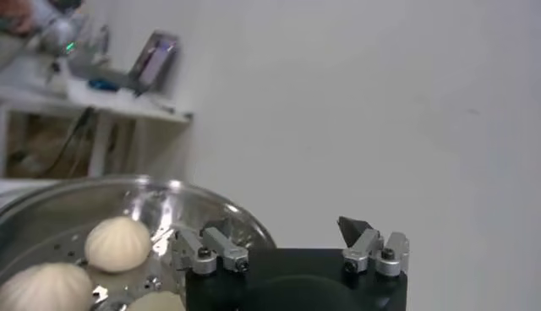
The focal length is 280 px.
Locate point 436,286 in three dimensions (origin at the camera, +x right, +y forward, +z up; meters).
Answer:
(0.210, 0.354, -0.167)

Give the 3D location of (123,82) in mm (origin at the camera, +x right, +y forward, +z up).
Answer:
(-571, 1048, 283)

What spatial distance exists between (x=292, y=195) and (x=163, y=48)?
868mm

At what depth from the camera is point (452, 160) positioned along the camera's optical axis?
0.355 m

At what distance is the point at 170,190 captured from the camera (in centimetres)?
44.2

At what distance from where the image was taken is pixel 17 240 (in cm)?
30.4

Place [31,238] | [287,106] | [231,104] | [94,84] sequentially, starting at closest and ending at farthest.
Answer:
[31,238]
[287,106]
[231,104]
[94,84]

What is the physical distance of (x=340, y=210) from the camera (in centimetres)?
47.7

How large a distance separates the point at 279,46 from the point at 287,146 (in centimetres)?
24.6

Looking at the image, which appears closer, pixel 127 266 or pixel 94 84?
pixel 127 266

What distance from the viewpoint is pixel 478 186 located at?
0.332 metres

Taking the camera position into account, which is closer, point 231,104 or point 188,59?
point 231,104

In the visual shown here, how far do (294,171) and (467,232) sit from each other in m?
0.309

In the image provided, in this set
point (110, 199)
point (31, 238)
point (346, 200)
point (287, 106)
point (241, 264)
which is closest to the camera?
point (241, 264)

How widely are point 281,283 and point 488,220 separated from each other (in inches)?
12.25

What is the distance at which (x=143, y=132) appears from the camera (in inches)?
53.68

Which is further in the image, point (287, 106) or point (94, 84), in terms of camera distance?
point (94, 84)

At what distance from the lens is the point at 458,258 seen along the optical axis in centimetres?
33.9

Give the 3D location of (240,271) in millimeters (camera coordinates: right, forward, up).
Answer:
(-17, 144, -60)

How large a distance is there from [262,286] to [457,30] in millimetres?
414

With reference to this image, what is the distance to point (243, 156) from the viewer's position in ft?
2.335

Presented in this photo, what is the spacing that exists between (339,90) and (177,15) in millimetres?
945

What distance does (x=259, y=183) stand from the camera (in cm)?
65.2
